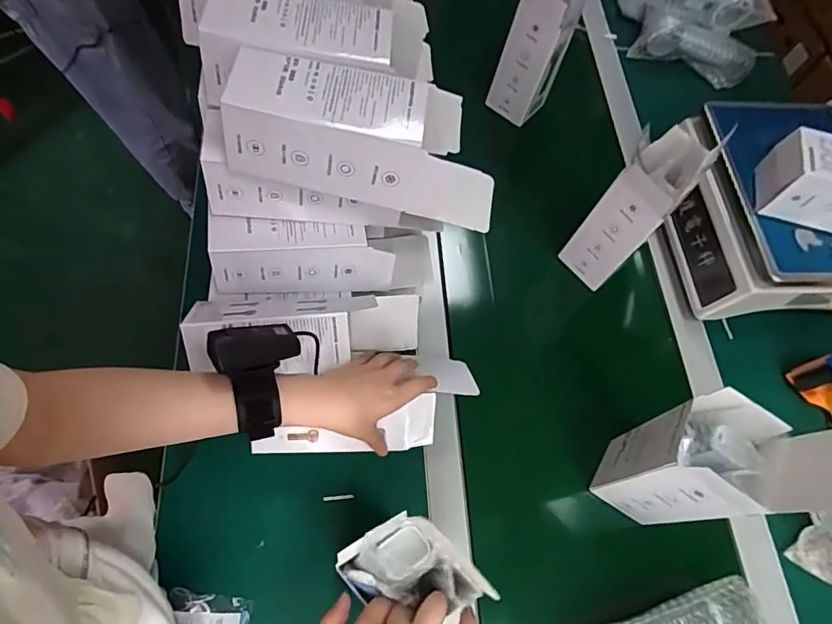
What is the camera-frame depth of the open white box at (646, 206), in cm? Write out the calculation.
Opposite edges: (731, 130), (593, 290)
Physical size parallel to the image plane ≈ 25.4 cm
Apparent size = √((731 − 593)² + (290 − 130)²) = 211 px
Focal length ≈ 500 px
Depth = focal length × physical size / apparent size = 500 × 25.4 / 211 = 60.2 cm
